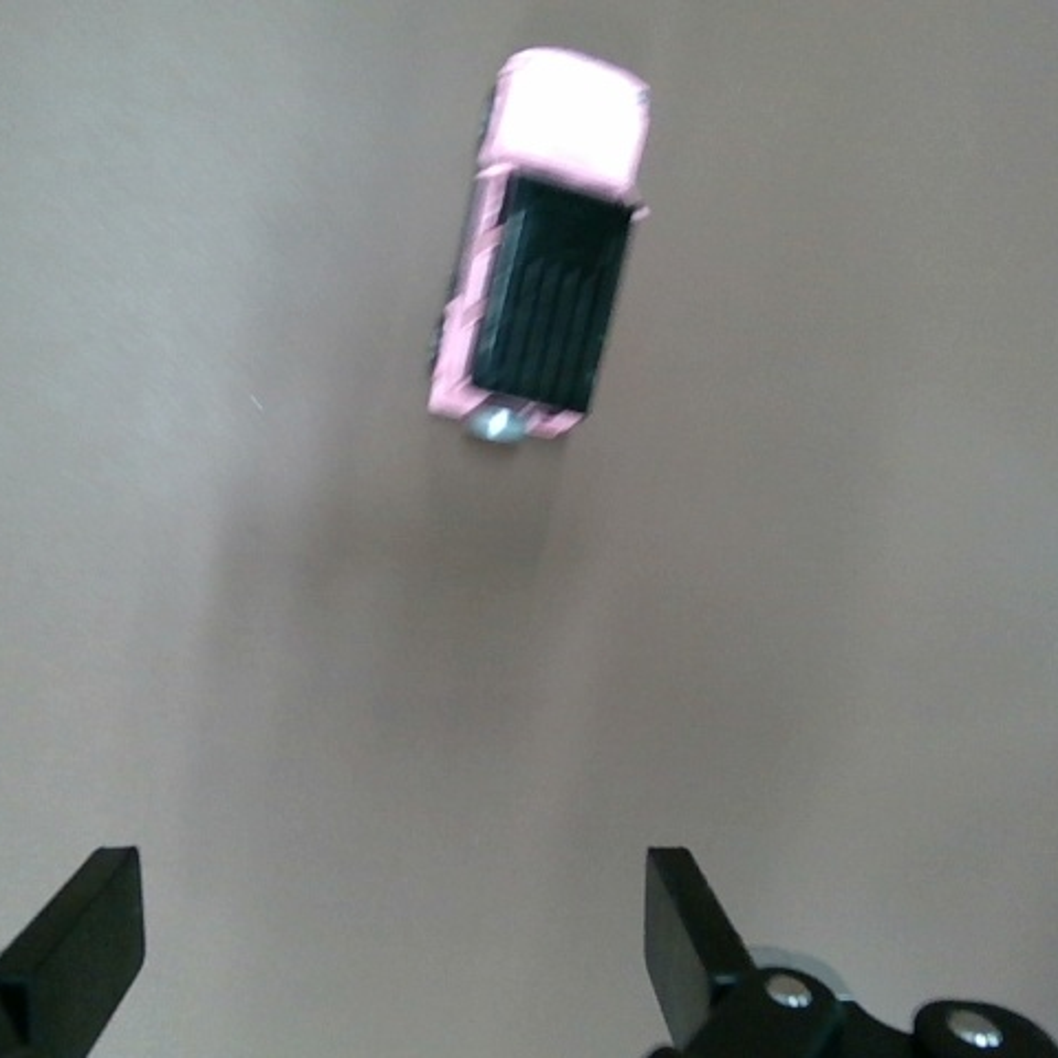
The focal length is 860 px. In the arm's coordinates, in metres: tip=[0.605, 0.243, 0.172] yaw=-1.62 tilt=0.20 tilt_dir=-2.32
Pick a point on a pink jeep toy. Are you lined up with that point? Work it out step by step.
Pink jeep toy: at (519, 340)
Spot straight below the gripper: (357, 629)
Error right in the image ≈ 0.053 m
Error up in the image ≈ 0.099 m
Image right, in the arm's axes = (cos(yaw), sin(yaw)) = (cos(-1.62), sin(-1.62)) = (-0.049, -0.999)
Image up, in the arm's axes = (-sin(yaw), cos(yaw)) = (0.999, -0.049)
Move = error right · image right + error up · image up = 0.053 · (-0.049, -0.999) + 0.099 · (0.999, -0.049) = (0.096, -0.058) m
Target = tip + move = (0.605, 0.243) + (0.096, -0.058) = (0.701, 0.185) m
Length of the move = √(0.096² + (-0.058)²) = 0.112 m
Lined up (within 0.02 m)? 0.112 ≥ 0.02, so no
